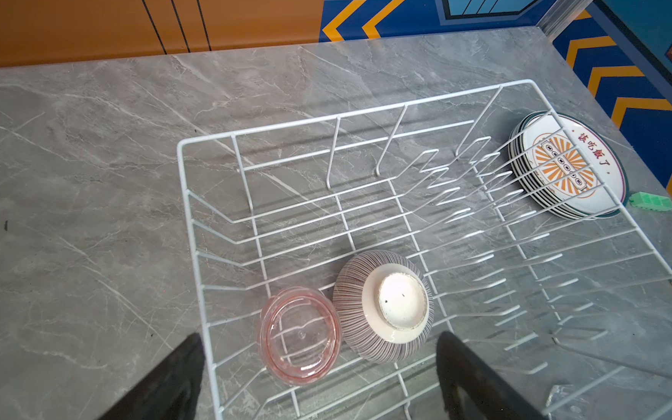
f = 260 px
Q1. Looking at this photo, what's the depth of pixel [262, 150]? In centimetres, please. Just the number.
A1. 36.9

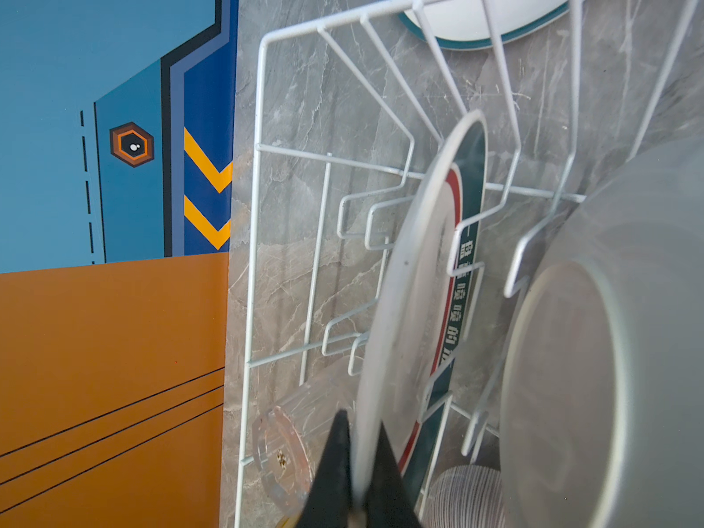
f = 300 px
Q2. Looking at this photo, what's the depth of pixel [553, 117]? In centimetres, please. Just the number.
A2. 17.6

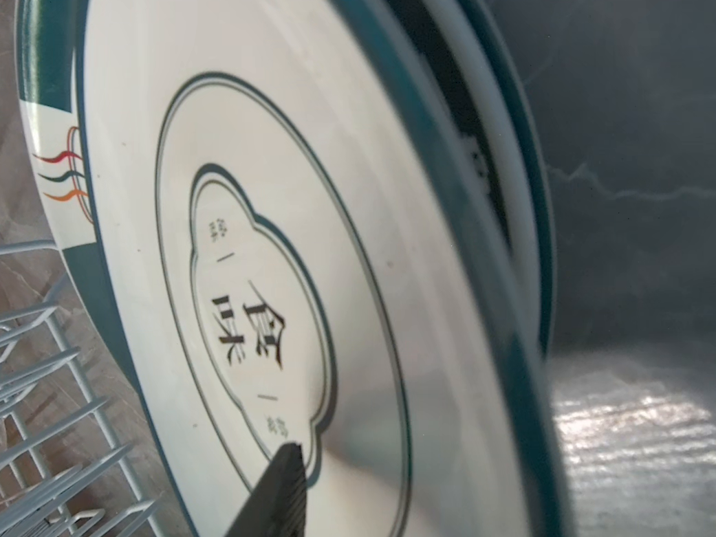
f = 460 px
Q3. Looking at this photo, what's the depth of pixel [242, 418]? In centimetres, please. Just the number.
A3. 14.1

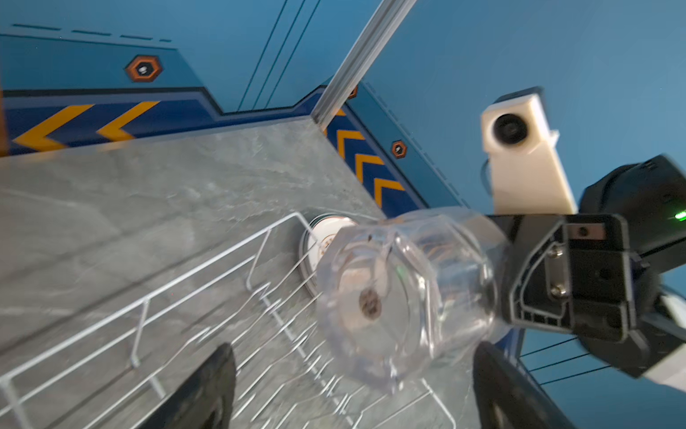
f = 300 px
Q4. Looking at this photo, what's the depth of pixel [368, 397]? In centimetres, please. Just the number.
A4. 47.5

